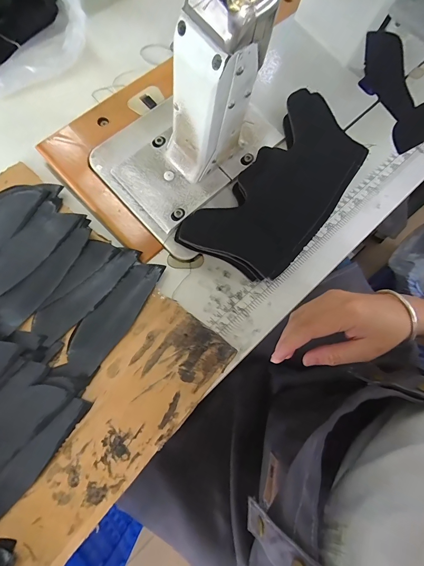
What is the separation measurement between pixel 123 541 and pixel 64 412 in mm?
661

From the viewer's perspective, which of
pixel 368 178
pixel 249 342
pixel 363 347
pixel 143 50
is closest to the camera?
pixel 363 347

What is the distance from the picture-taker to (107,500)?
0.873ft

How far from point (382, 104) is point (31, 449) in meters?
0.584

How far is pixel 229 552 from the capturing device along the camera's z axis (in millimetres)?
394

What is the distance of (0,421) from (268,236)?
321mm

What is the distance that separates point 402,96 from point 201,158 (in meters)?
0.328

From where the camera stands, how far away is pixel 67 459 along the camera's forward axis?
0.907 feet

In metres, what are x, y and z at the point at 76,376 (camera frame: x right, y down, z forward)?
(-0.133, 0.092, 0.296)

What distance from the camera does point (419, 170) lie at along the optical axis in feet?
1.281

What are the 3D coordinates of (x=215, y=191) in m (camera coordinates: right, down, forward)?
(0.004, -0.106, 0.352)

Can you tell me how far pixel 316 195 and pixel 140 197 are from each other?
0.207m

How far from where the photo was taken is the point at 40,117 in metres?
0.405

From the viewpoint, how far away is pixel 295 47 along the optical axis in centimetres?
44.1

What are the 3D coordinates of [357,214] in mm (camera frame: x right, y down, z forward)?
(178, -84, 367)

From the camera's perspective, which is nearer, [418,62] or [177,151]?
[177,151]

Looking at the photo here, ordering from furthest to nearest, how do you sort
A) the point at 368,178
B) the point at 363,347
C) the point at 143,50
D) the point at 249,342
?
the point at 143,50 > the point at 368,178 > the point at 249,342 > the point at 363,347

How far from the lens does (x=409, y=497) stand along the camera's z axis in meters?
0.209

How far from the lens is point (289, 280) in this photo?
1.112ft

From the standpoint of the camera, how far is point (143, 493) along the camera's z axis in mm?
420

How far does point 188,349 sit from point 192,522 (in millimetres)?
277

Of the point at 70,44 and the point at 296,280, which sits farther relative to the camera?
the point at 70,44

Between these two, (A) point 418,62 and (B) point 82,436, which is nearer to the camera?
(B) point 82,436
